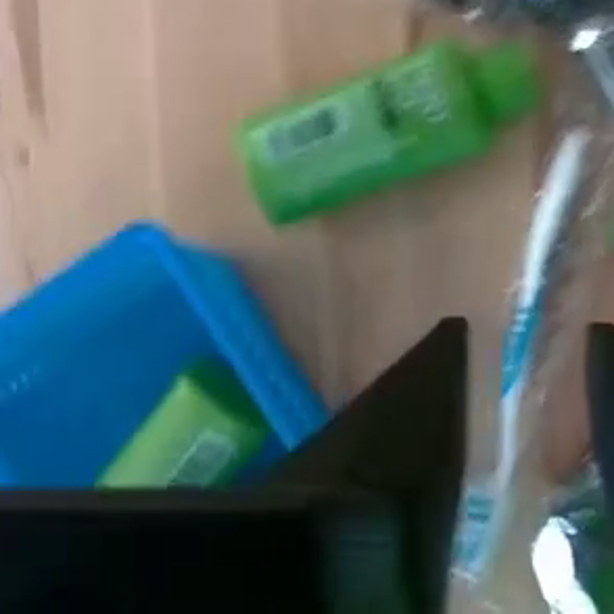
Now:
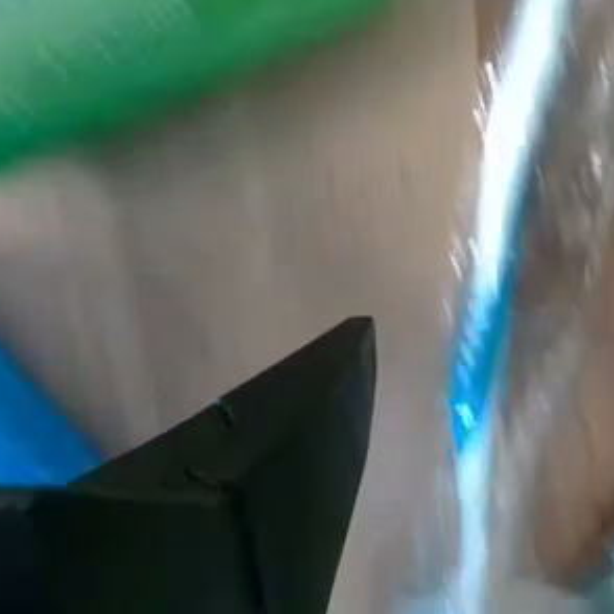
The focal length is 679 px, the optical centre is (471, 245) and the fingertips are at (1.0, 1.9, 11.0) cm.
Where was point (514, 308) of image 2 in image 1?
[539, 316]
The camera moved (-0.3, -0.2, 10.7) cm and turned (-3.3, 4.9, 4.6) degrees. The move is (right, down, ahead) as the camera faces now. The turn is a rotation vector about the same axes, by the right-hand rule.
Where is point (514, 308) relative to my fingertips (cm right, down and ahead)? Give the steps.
In image 1: (539, 316)
Lens distortion: small
Corrected for the turn = (539, 316) rotated by (3.3, -4.9, -4.6) degrees = (484, 273)
Parallax in y = 273 - 308 = -35 px
Pixels from centre = 273 - 245 = 28 px
Depth = (focal length * move down - pixels from centre * move ahead) / parallax = (679 * (-0.2) - 28 * 10.7) / (-35) = (-135.8 - 299.6) / (-35) = -435.4 / (-35) = 12.4 cm
Right of the camera = (x - centre x) * depth / focal length = (514 - 471) * 12.4 / 679 = 0.8 cm
Down from the camera = (y - centre y) * depth / focal length = (308 - 245) * 12.4 / 679 = 1.2 cm
Offset = (right, down, depth) - fingertips = (0.8, 1.2, 12.4) - (1.0, 1.9, 11.0) = (-0.2, -0.7, 1.4) cm
Is that point where the fingertips would close? no
